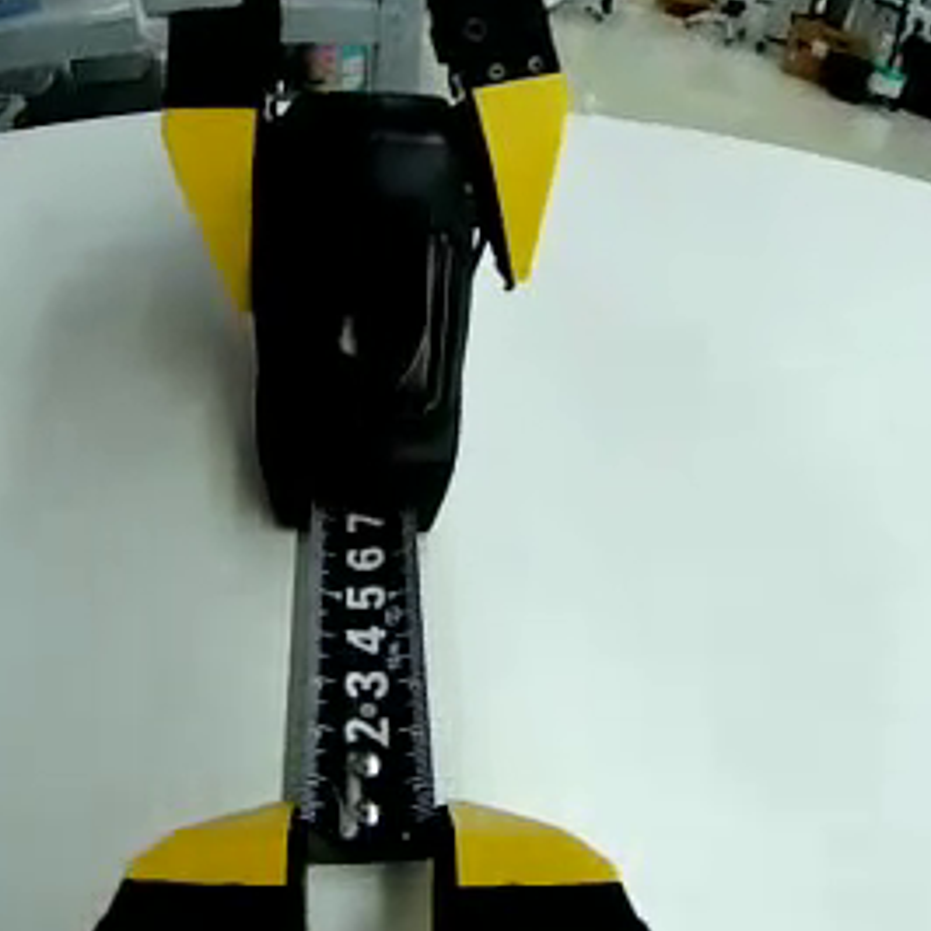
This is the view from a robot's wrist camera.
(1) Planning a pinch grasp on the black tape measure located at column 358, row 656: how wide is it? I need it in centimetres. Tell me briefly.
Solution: Somewhere near 2.2 cm.
